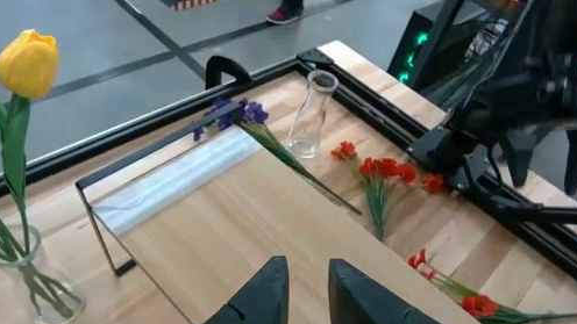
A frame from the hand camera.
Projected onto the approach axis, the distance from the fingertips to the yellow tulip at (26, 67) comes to seventeen centimetres.
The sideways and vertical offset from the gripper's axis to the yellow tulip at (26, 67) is eighteen centimetres to the left and six centimetres up.
